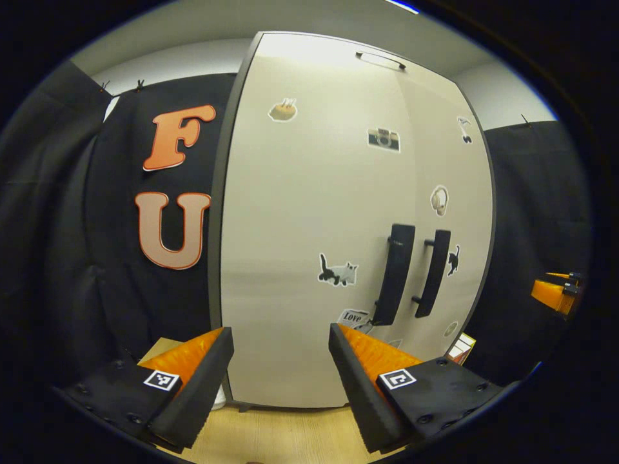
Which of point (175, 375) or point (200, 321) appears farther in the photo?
point (200, 321)

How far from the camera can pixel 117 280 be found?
57.7cm

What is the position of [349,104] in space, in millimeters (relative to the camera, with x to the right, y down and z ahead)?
(75, -238, 275)

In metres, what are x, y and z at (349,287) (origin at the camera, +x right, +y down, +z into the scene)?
(0.062, 0.093, 0.297)

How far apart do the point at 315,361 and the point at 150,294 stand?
2.507ft

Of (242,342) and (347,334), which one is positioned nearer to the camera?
(347,334)

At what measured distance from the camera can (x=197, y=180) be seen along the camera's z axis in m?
0.64

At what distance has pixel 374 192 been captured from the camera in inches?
11.46

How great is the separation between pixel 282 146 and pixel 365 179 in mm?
130

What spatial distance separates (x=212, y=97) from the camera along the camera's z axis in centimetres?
65.4

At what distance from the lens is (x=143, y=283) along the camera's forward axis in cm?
63.0

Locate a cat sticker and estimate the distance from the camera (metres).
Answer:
[338,270], 0.290 metres

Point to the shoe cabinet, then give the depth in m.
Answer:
(320, 225), 0.279 m

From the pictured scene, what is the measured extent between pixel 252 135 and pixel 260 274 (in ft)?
0.73

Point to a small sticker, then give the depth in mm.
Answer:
(353,317), 305 mm

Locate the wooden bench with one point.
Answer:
[281, 438]

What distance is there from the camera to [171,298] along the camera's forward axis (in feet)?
2.19

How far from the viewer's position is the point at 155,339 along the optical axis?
66.0 centimetres

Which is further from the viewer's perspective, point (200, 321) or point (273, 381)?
point (200, 321)

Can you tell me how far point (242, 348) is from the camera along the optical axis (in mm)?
275

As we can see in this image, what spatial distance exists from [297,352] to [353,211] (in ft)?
0.90
